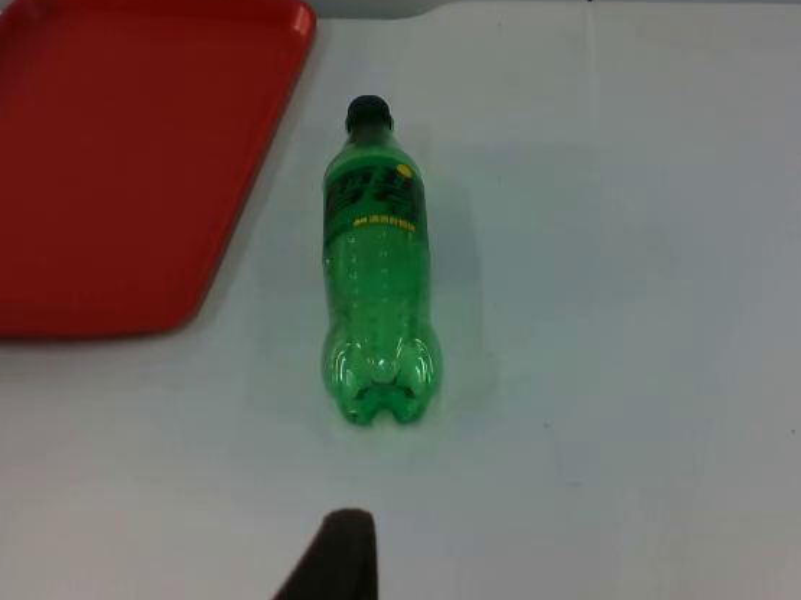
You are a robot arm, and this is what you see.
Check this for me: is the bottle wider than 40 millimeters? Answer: yep
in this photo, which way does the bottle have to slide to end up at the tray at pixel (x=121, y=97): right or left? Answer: left
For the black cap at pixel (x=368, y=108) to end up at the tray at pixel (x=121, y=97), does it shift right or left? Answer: left
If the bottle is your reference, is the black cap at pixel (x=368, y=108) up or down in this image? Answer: up
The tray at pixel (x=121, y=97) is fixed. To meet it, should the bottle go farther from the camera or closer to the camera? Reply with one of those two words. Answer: farther
